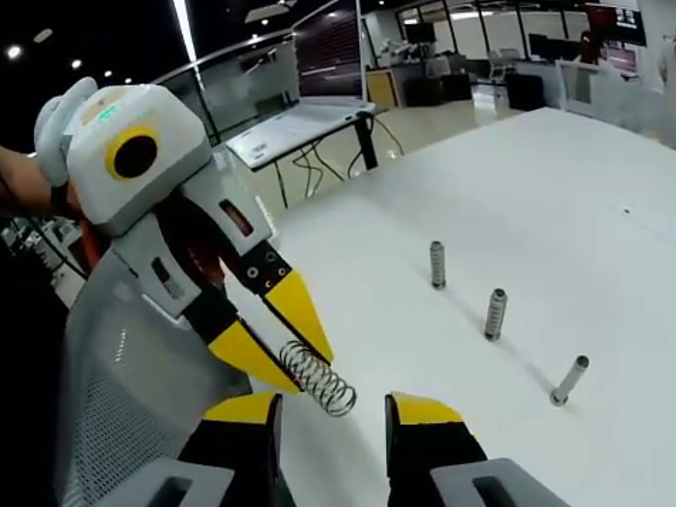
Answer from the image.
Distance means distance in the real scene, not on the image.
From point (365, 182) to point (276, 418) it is 56.3 centimeters.
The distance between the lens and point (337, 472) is 19.2 centimeters.
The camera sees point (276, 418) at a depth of 8.9 centimeters.
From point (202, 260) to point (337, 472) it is 19.0 centimeters.
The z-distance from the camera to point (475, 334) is 26.2 centimeters.
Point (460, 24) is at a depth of 396.6 centimeters.
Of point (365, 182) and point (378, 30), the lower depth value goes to point (365, 182).
